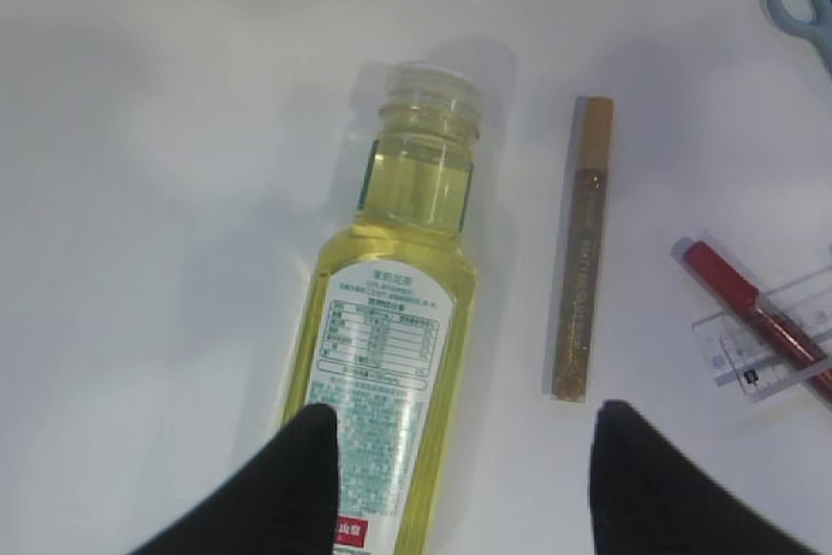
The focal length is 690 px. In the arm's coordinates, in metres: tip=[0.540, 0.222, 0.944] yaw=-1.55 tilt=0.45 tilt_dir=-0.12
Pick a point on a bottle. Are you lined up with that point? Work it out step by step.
Bottle: pixel (388, 315)
Going straight down, the gripper lands at: (438, 387)
Gap right in the image ≈ -0.017 m
Gap up in the image ≈ 0.024 m
Image right, in the arm's axes = (cos(yaw), sin(yaw)) = (cos(-1.55), sin(-1.55)) = (0.021, -1.000)
Image up, in the arm's axes = (-sin(yaw), cos(yaw)) = (1.000, 0.021)
Move = gap right · image right + gap up · image up = -0.017 · (0.021, -1.000) + 0.024 · (1.000, 0.021) = (0.024, 0.018) m
New position = tip + move = (0.540, 0.222) + (0.024, 0.018) = (0.564, 0.240) m
Length of the move = √(0.024² + 0.018²) = 0.030 m
Lined up (within 0.02 m)? 0.030 ≥ 0.02, so no
